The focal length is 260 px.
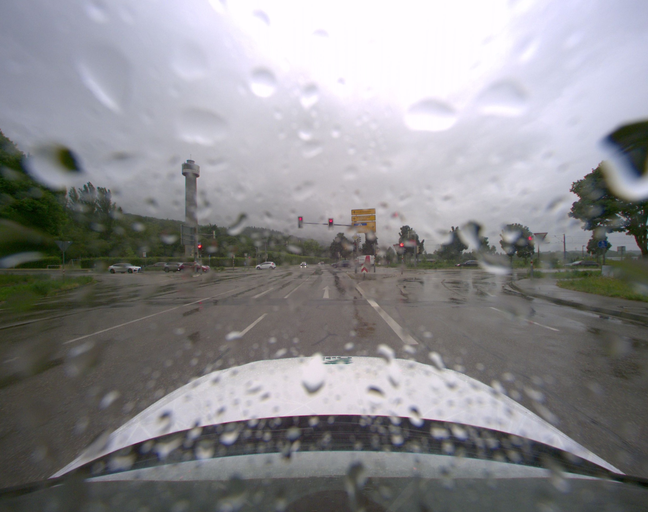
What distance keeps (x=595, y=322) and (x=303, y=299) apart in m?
8.40

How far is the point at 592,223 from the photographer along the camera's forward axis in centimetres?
2213

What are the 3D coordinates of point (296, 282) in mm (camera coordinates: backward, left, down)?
(-17009, 1813, 1750)

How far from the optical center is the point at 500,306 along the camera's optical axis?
28.4 feet

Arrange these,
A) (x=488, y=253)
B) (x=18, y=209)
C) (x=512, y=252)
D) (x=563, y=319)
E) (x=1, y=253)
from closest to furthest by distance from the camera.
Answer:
1. (x=563, y=319)
2. (x=18, y=209)
3. (x=1, y=253)
4. (x=512, y=252)
5. (x=488, y=253)

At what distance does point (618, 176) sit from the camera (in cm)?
1741

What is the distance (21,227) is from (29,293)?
62.6 feet

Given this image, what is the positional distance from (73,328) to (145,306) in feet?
9.00

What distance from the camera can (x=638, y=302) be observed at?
845 centimetres

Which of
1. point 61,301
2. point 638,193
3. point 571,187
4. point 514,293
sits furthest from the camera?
point 571,187

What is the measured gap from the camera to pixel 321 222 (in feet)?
93.0

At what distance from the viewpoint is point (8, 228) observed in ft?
77.9

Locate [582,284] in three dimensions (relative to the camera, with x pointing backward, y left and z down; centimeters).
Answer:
(-1202, -1236, 136)

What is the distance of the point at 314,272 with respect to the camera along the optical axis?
96.8 ft

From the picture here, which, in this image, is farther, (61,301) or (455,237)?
(455,237)

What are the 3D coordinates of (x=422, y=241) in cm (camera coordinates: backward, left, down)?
(-5791, -2240, -332)

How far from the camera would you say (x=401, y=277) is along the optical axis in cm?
2171

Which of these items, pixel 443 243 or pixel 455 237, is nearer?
pixel 455 237

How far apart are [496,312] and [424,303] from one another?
6.91ft

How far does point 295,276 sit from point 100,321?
1722 cm

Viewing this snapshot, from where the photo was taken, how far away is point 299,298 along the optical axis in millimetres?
10309

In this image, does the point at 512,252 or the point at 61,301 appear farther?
the point at 512,252

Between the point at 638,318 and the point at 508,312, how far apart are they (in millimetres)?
3191
